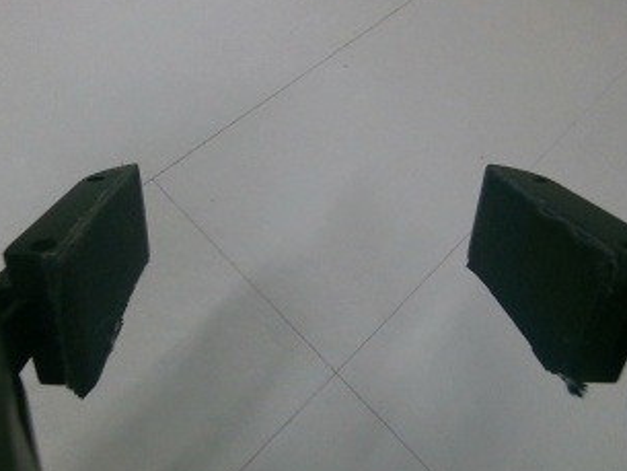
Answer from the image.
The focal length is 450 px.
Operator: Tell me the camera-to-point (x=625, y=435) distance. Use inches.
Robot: 5.4 in.
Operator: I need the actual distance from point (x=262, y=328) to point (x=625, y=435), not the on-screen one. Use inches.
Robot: 4.4 in.
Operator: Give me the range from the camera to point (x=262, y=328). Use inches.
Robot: 5.5 in.
